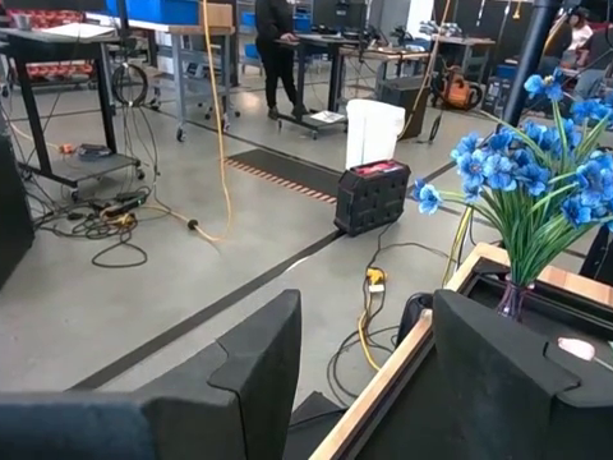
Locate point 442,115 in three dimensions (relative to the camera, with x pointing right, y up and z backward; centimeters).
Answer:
(181.4, 152.0, -540.8)

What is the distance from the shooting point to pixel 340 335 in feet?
5.979

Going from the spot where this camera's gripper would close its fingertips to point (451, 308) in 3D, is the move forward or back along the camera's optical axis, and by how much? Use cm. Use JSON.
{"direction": "back", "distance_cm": 2.0}

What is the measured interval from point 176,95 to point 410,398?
4.318 m

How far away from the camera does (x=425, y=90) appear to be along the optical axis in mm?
4521

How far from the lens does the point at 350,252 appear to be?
244.2cm

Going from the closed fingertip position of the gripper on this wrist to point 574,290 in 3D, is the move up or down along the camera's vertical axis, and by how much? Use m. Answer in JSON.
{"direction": "down", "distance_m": 0.090}

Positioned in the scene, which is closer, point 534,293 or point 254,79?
point 534,293

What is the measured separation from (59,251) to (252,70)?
4.953 meters

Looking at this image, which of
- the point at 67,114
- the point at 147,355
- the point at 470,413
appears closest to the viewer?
the point at 470,413

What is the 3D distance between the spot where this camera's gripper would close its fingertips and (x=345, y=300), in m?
1.975

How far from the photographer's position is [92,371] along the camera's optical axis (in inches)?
62.57

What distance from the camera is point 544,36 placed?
908 millimetres

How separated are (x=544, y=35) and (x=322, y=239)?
178.8 centimetres

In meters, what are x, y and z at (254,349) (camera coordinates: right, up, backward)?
(-0.009, -0.020, -0.071)

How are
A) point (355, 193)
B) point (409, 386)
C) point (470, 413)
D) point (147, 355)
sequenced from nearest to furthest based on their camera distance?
point (470, 413)
point (409, 386)
point (147, 355)
point (355, 193)

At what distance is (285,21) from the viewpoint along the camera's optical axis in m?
4.261

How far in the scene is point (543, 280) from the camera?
2.424ft

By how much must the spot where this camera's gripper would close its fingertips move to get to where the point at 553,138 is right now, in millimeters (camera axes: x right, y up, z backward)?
(243, 116, -309)

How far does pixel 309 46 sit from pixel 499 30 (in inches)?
103.89

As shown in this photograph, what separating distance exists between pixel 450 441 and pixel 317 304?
5.113ft

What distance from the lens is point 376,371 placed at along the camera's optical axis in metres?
1.650

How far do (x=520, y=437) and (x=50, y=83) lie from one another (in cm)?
613.5

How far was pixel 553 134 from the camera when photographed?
0.420 m

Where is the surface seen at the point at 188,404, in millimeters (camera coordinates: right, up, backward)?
(-12, -17, -41)

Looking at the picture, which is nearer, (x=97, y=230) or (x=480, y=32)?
(x=97, y=230)

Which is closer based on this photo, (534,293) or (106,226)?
(534,293)
